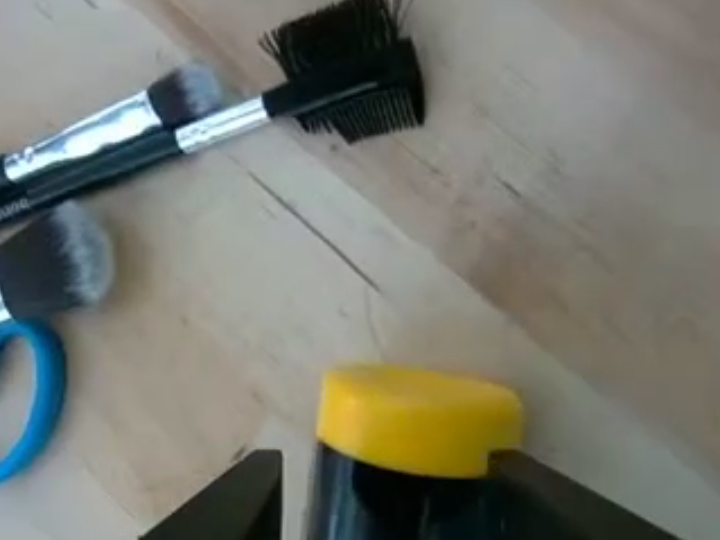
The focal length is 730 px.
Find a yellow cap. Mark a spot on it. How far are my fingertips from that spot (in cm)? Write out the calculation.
Where the fingertips would meet: pixel (390, 478), depth ≈ 11.0 cm
Yellow cap: pixel (411, 425), depth ≈ 10.7 cm
Ahead = object depth - fingertip depth = 10.7 - 11.0 = -0.3 cm
Right of the fingertips ≈ 0.3 cm
Down from the fingertips ≈ -0.8 cm
Straight-line distance = √(ahead² + right² + down²) = √((-0.3)² + 0.3² + (-0.8)²) = 0.9 cm
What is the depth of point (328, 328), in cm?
14.4
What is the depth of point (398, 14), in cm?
13.1
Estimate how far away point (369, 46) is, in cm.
12.7
